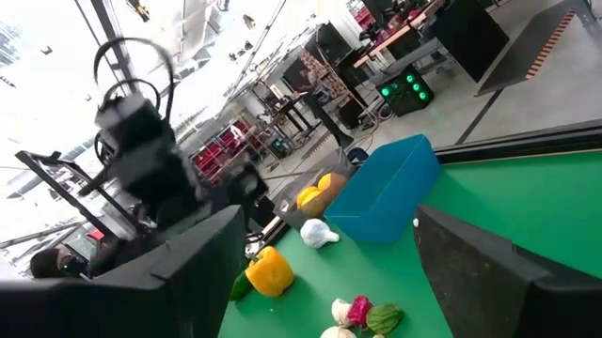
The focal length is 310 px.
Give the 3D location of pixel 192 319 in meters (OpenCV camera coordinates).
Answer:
(-0.023, 0.033, 0.065)

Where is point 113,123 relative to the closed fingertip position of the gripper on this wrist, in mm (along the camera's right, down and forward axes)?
(-194, -62, 189)

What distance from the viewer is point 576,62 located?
1991mm

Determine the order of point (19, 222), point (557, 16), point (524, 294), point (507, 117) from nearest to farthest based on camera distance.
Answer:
point (524, 294)
point (507, 117)
point (557, 16)
point (19, 222)

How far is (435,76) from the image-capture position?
378.8cm

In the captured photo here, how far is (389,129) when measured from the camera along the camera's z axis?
3.587 metres

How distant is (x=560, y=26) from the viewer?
254.3 centimetres

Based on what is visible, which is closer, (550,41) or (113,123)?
(113,123)

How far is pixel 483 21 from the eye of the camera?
299.4 cm

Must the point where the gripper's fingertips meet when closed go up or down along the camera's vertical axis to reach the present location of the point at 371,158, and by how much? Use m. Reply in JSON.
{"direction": "up", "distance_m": 0.036}

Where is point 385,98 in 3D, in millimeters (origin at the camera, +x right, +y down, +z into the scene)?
(1023, -837, 3664)

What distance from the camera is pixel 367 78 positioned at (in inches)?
151.46

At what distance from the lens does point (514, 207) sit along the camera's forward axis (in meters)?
0.333

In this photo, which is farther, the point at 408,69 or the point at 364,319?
the point at 408,69

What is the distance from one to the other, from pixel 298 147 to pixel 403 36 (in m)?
2.136

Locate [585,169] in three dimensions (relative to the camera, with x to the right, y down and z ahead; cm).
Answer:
(28.9, 0.2, 30.7)

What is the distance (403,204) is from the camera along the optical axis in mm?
444

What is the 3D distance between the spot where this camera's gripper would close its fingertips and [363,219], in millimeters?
337

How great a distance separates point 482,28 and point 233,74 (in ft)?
10.256

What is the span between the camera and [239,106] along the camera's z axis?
449.7cm

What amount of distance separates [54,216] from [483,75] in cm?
501.1

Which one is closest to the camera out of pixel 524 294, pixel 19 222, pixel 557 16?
pixel 524 294

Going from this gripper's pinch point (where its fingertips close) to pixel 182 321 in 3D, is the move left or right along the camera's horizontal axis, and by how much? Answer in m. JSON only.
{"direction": "left", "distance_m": 0.034}

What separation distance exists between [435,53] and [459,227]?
12.584ft

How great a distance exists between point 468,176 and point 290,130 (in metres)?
4.272

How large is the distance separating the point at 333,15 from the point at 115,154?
4771 millimetres

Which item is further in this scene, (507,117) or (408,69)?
(408,69)
